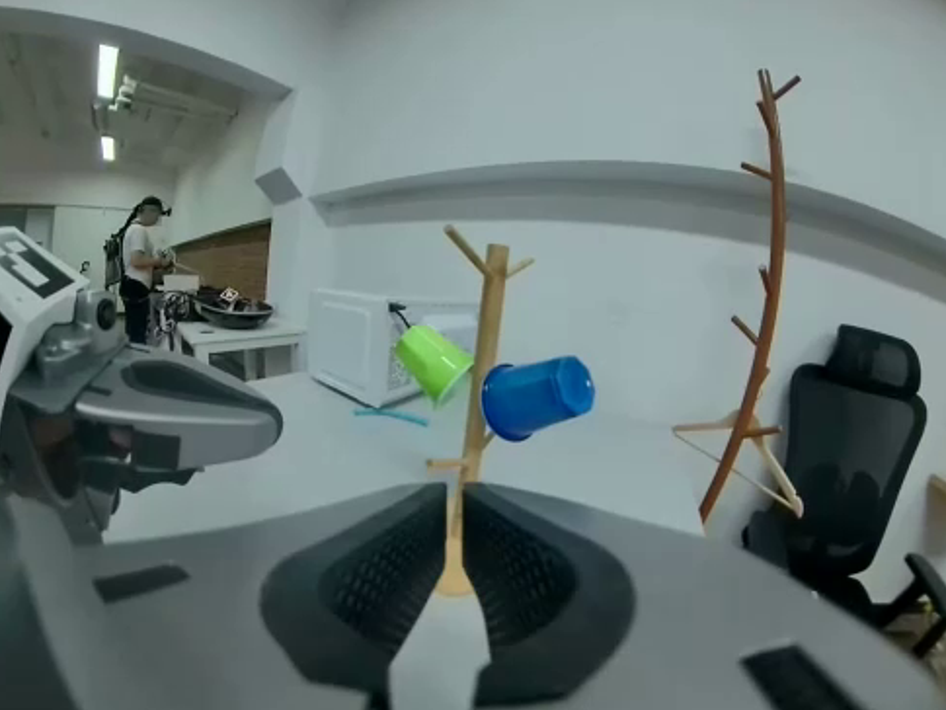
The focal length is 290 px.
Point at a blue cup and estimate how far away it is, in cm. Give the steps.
Position in the image: (523, 398)
Endpoints: (482, 406), (594, 391)
Span in the image = sqrt((594 - 482)^2 + (406 - 391)^2) = 113 px
Real span ≈ 9.3 cm
Depth = focal length * real span / span in the image = 290 * 9.3 / 113 = 23.9 cm
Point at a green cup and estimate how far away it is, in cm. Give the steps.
Position in the image: (432, 359)
Endpoints: (416, 380), (446, 339)
Span in the image = sqrt((446 - 416)^2 + (380 - 339)^2) = 51 px
Real span ≈ 5.2 cm
Depth = focal length * real span / span in the image = 290 * 5.2 / 51 = 29.6 cm
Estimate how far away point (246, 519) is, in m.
0.284
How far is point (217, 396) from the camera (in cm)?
14.9
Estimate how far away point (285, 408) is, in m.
0.592
